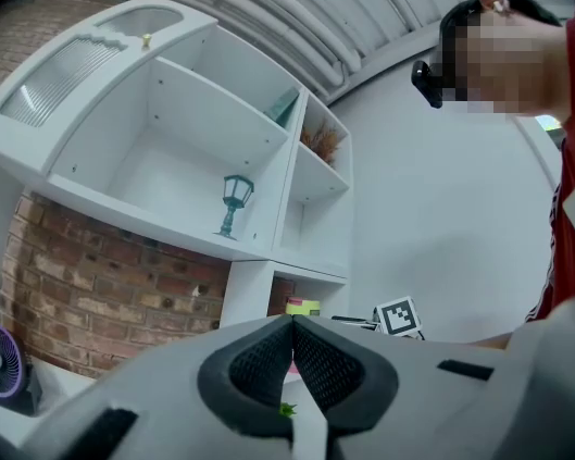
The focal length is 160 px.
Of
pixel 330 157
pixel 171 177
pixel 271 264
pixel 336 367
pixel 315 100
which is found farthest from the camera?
pixel 330 157

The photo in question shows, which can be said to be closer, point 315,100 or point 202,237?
point 202,237

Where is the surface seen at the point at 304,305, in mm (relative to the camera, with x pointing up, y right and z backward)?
(-172, 39, -353)

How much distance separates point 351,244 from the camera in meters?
0.515

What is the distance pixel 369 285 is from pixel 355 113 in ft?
3.854

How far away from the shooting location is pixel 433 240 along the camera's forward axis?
1.535ft

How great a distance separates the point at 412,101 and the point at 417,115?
0.150 meters

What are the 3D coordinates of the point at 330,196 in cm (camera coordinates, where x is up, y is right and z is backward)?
(13.5, 17.2, -63.3)

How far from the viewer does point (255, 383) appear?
0.063 m

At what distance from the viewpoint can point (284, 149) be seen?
0.408m

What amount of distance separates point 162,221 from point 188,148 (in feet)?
1.257

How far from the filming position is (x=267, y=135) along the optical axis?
1.352 feet

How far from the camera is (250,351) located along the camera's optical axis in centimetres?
6.5

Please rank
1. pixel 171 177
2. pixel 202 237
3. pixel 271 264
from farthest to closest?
pixel 171 177
pixel 271 264
pixel 202 237

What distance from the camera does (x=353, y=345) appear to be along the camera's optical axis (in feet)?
0.209

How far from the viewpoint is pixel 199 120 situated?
1.237ft

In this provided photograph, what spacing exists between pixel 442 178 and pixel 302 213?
2.024ft

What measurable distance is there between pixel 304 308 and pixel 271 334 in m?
0.297

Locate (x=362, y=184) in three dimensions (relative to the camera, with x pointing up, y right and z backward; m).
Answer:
(0.242, 0.391, -0.797)

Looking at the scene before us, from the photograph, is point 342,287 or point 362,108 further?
point 362,108

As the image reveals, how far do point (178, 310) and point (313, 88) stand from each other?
1638 mm

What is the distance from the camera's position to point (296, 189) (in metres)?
0.650
